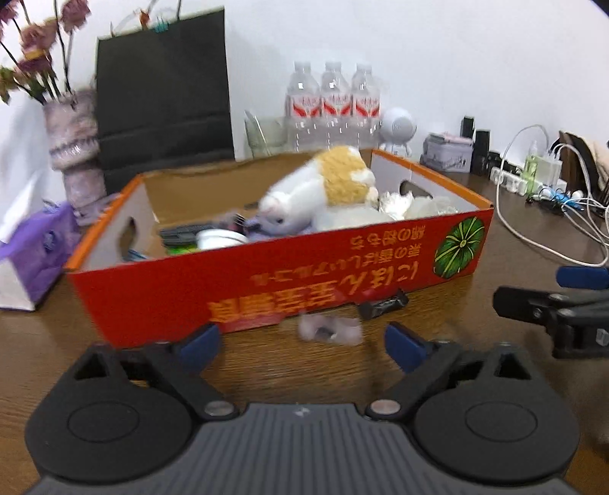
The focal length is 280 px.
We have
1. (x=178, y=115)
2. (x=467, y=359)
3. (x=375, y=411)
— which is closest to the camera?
(x=375, y=411)

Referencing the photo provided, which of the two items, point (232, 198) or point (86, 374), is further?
point (232, 198)

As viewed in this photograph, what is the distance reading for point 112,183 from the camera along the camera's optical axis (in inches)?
16.71

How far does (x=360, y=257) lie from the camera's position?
18.3 cm

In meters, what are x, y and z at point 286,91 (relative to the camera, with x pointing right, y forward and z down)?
(-0.034, 0.519, -0.338)

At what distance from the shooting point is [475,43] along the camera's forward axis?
48.3cm

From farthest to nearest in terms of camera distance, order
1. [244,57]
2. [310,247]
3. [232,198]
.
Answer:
[244,57] > [232,198] > [310,247]

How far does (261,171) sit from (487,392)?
0.351 metres

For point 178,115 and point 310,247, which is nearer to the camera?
point 310,247

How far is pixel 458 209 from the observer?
248 mm

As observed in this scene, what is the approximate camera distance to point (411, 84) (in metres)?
0.542

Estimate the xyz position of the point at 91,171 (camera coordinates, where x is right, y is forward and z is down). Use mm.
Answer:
(-421, 431, -165)

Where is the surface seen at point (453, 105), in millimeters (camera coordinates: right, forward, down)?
(382, 577, -379)

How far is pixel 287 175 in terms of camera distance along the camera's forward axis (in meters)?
0.372

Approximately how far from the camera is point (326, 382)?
0.157 metres

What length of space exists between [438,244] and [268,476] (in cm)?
20.2

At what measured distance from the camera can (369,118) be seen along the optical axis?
20.51 inches

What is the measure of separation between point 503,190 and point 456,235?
43.4 centimetres

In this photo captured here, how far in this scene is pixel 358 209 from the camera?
0.261m

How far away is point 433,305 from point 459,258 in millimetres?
49

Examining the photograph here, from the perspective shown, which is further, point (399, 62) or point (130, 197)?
point (399, 62)

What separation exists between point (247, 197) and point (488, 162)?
1.901 ft

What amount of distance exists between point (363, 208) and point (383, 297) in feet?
0.302
